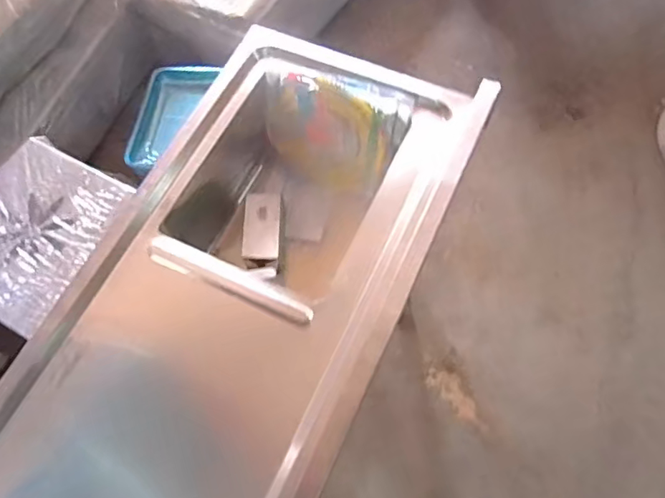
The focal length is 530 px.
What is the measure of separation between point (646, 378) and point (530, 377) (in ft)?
0.987

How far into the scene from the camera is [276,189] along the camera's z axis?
113.5 cm

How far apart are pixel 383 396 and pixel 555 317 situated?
569 millimetres

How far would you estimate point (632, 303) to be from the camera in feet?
4.969

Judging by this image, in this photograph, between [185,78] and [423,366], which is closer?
[423,366]

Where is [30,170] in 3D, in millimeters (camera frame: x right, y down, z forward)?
(-748, -194, 1304)

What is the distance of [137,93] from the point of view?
1.927 metres

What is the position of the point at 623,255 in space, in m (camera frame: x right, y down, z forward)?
(0.861, 0.020, 1.561)

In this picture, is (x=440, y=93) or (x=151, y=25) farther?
(x=151, y=25)

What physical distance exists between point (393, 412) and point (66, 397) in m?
0.907

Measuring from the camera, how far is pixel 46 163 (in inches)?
51.40

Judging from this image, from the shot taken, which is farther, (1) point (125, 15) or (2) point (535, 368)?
(1) point (125, 15)

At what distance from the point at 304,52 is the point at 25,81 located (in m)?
1.084

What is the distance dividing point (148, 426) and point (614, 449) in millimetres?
1255

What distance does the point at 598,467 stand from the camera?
132.1 centimetres

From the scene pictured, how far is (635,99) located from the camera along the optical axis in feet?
5.902

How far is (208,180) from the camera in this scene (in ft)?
3.406

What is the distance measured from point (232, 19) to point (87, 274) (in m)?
1.165

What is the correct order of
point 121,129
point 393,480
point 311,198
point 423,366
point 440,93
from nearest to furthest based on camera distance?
point 440,93 → point 311,198 → point 393,480 → point 423,366 → point 121,129

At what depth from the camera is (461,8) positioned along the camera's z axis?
210.0 centimetres

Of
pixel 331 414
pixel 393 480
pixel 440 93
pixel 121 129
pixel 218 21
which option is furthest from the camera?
pixel 121 129

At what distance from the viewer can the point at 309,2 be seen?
1.761 m

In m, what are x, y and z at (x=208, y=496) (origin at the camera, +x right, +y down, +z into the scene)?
(-0.203, 0.405, 0.858)
